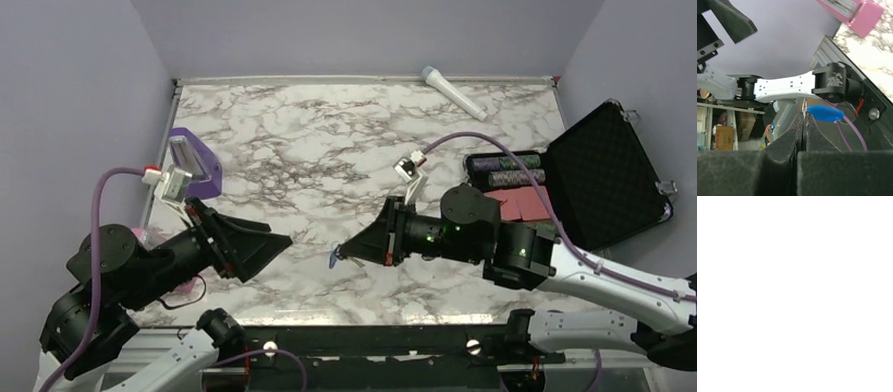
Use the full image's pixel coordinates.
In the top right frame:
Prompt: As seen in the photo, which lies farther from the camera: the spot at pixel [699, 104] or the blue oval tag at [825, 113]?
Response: The spot at pixel [699, 104]

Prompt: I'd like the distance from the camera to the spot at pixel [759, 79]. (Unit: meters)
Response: 0.556 m

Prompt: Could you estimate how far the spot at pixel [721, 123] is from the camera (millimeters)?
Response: 2597 mm

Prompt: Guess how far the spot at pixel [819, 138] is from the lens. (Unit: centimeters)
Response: 9.5 cm

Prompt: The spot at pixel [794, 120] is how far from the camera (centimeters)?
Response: 12.9 cm

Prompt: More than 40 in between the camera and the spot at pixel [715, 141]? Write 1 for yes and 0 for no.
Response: 1

